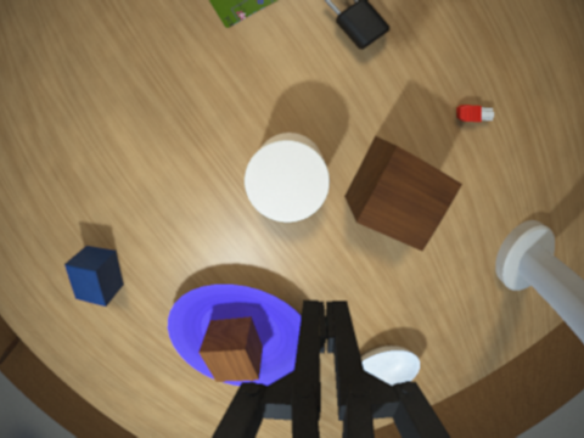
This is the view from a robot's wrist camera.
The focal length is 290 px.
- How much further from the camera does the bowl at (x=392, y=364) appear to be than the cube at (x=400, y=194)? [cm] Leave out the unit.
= 14.9
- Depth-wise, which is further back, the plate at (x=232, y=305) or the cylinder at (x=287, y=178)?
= plate
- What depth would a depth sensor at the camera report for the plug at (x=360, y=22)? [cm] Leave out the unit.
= 18.9
